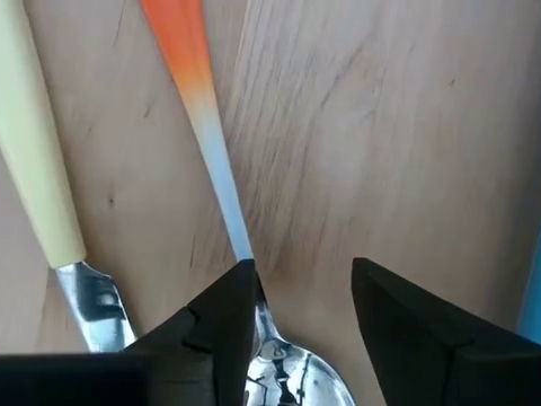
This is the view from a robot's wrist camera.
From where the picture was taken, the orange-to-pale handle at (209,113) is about 103mm away.
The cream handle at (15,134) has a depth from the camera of 97mm.
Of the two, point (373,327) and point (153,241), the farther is point (153,241).
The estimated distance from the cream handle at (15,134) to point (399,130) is 108mm.
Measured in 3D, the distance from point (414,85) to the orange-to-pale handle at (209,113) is 61mm.
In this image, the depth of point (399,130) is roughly 110mm.
